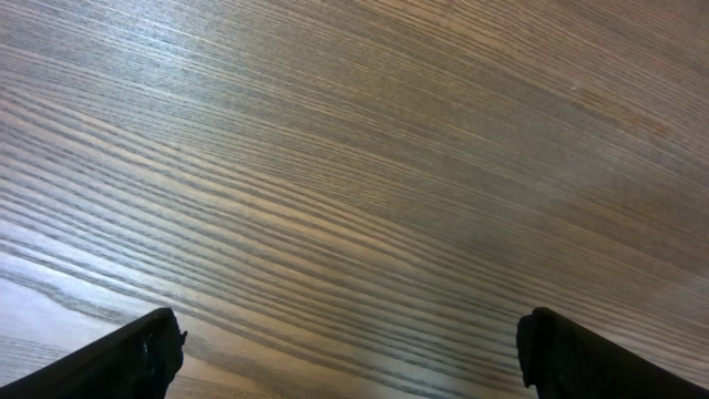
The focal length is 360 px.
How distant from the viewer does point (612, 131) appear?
0.255 meters

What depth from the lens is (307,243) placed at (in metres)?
0.242

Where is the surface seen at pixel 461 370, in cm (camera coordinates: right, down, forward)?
(8.0, 13.0, 27.4)

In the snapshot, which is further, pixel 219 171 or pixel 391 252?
pixel 391 252

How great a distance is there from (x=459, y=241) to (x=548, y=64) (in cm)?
13.4

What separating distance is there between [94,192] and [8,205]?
5.0 cm

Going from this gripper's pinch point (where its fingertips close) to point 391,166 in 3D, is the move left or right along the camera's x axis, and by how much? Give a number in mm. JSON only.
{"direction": "right", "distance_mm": 24}

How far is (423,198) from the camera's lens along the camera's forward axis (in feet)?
0.808

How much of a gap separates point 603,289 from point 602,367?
25.7 centimetres

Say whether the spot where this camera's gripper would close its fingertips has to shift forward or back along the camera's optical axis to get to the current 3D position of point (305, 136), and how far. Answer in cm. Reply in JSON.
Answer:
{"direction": "forward", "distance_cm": 13.4}

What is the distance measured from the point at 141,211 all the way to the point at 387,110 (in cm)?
16.9

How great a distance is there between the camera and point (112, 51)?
20.7cm

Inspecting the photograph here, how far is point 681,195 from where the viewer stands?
271 mm

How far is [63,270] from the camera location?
0.225 metres

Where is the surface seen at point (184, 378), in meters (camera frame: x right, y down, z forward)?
(-0.120, 0.123, 0.247)

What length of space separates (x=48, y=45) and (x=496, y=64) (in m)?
0.271

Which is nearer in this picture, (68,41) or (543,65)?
(68,41)

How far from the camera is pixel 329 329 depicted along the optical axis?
255 mm

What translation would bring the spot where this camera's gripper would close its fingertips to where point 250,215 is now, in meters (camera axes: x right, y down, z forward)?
(-0.068, -0.024, 0.139)

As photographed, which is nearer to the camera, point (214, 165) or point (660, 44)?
point (214, 165)

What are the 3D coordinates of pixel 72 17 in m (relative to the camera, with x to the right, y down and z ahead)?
(-0.161, -0.104, 0.202)

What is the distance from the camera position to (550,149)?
25.1cm

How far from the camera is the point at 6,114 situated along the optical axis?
207mm

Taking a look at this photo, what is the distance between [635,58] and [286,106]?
242 mm

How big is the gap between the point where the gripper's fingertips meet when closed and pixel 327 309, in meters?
0.164
